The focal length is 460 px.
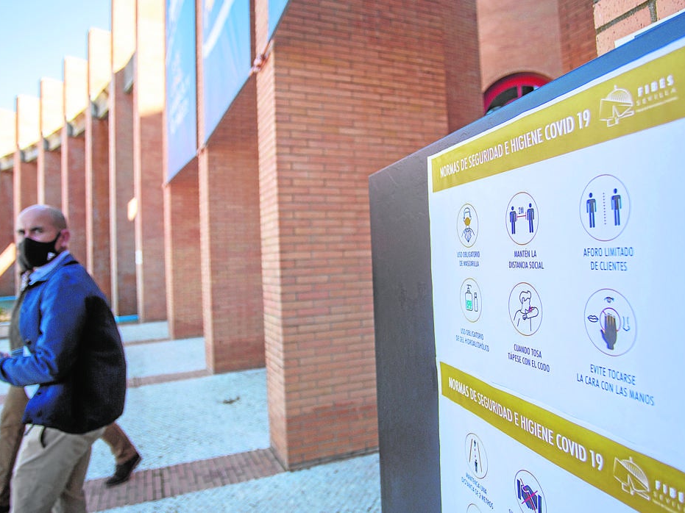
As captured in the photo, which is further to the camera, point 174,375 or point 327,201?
point 174,375

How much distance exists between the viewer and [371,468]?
3.99 m

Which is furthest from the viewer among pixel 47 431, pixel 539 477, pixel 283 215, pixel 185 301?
pixel 185 301

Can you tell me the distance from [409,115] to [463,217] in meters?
3.29

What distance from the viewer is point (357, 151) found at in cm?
430

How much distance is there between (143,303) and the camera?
549 inches

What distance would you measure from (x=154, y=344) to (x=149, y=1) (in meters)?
10.4

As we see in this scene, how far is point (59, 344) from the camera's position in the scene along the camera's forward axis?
2.02m

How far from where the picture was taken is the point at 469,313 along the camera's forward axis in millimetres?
1490

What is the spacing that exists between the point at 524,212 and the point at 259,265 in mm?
6920

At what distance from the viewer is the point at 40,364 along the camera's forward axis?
2.01 m

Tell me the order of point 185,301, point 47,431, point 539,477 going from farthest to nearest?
point 185,301 → point 47,431 → point 539,477

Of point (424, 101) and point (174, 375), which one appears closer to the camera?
point (424, 101)

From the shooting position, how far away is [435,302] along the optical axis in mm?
1696

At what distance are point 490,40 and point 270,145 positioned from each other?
7.75 m

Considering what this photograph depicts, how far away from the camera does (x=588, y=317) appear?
41.2 inches

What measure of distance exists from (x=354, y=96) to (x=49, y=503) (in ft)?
12.4

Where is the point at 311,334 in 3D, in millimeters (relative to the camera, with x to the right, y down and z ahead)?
(-283, 699, 4084)

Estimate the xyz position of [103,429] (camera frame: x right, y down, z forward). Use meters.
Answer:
(-1.26, 0.92, 2.34)

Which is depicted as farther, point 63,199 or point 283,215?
point 63,199

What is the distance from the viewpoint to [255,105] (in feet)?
22.4

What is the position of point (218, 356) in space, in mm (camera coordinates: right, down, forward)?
(-2098, 1699, 7597)

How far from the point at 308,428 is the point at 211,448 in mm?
1163
